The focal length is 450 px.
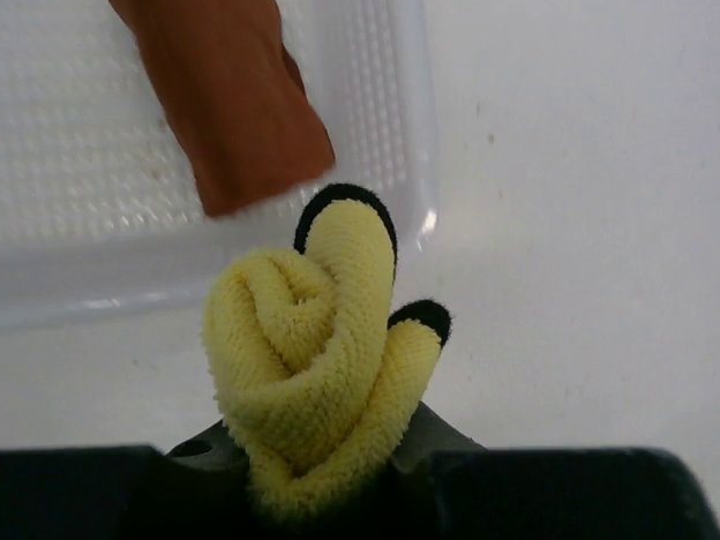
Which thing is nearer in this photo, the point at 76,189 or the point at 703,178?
the point at 76,189

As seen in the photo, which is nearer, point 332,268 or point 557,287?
point 332,268

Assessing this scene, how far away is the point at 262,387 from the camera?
0.076m

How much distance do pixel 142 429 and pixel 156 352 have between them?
0.181 ft

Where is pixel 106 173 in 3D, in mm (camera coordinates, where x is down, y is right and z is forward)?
(-63, -166, 295)

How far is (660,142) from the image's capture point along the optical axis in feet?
1.293

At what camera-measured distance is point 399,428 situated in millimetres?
76

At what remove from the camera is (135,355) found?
30.8 cm

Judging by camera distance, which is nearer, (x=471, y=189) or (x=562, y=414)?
(x=471, y=189)

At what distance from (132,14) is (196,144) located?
0.244 feet

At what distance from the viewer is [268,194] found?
0.263 meters

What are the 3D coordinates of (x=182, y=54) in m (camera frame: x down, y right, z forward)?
(-0.113, -0.093, 0.238)

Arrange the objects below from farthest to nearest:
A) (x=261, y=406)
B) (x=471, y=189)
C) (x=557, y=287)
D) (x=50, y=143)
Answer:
(x=557, y=287) > (x=471, y=189) > (x=50, y=143) > (x=261, y=406)

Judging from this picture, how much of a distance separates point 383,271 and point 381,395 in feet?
0.076

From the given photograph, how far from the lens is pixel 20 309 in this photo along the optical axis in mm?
291

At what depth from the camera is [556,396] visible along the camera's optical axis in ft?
1.265

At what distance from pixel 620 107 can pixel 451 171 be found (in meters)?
0.168

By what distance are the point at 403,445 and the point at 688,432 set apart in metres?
0.484

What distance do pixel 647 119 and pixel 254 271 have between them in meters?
0.429

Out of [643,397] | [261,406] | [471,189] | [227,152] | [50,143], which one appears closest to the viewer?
[261,406]

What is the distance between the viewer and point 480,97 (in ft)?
1.155

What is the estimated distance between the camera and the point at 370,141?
324 millimetres

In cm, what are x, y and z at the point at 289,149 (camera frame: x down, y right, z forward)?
(-6.9, -4.1, 26.0)
